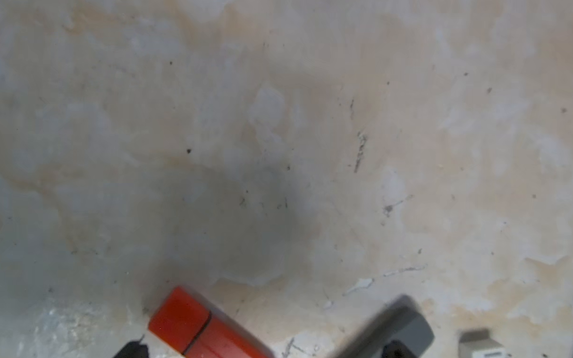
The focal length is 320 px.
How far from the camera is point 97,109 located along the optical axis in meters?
0.116

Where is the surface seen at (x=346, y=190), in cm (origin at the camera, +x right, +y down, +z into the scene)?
(2.6, 0.5, 13.9)

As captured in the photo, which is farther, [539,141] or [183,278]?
[539,141]

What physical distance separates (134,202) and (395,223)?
11.0cm

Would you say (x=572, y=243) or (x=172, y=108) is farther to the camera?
(x=572, y=243)

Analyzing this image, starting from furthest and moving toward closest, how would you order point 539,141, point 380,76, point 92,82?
point 539,141 → point 380,76 → point 92,82

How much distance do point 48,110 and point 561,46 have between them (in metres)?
0.235

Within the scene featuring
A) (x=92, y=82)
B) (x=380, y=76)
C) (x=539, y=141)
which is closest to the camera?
(x=92, y=82)

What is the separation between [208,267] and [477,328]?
0.425 ft

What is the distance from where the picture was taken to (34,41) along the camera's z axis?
4.36 inches

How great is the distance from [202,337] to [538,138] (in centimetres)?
17.9

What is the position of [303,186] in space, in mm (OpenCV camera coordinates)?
(7, 3, 135)

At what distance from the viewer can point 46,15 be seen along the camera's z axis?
0.112 metres

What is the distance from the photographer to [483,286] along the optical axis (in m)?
0.156

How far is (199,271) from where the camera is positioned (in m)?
0.125

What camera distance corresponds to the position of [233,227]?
0.128m

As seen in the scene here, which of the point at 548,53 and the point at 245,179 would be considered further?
the point at 548,53

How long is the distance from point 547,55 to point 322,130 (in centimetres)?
12.4

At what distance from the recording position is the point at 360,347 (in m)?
0.140

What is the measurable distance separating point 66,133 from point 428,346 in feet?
0.557

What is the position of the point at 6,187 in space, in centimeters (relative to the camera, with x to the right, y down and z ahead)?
(-10.0, 0.3, 10.9)

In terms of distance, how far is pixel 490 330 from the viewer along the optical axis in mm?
157

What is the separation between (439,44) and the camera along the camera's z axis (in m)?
0.150
